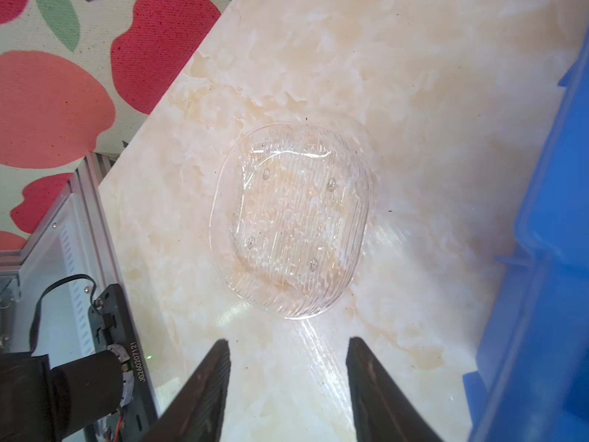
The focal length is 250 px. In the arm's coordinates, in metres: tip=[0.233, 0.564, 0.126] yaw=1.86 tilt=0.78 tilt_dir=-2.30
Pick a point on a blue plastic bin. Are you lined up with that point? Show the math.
Blue plastic bin: at (552, 385)
Spot straight below the gripper: (349, 304)
Offset right in the picture ≈ 0.078 m
Offset up in the picture ≈ 0.001 m
Picture right, in the arm's axes = (cos(yaw), sin(yaw)) = (cos(1.86), sin(1.86)) = (-0.285, 0.958)
Picture up, in the arm's axes = (-sin(yaw), cos(yaw)) = (-0.958, -0.285)
Move = offset right × picture right + offset up × picture up = 0.078 × (-0.285, 0.958) + 0.001 × (-0.958, -0.285) = (-0.023, 0.074) m
New position = tip + move = (0.233, 0.564) + (-0.023, 0.074) = (0.210, 0.638) m
Length of the move = √((-0.023)² + 0.074²) = 0.077 m
Lined up (within 0.02 m)? 0.077 ≥ 0.02, so no
